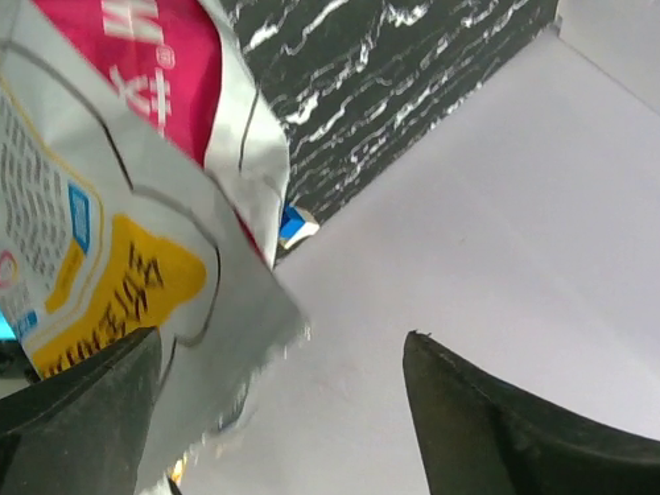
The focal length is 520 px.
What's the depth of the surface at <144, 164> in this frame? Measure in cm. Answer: 16.9
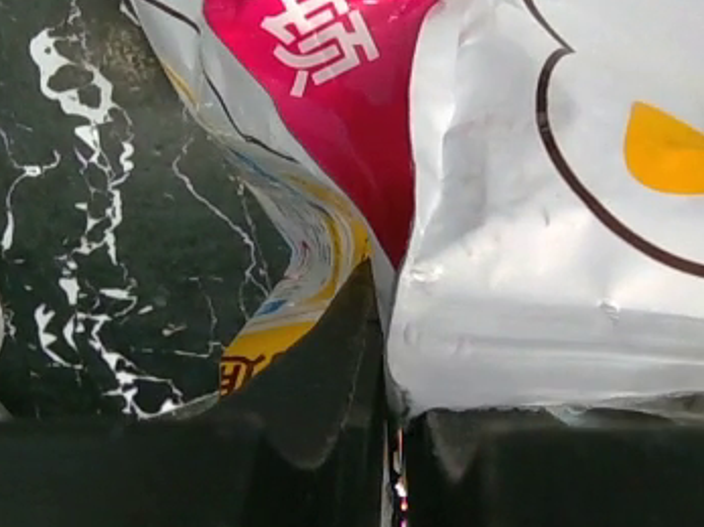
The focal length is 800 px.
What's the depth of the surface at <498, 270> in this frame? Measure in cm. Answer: 9.3
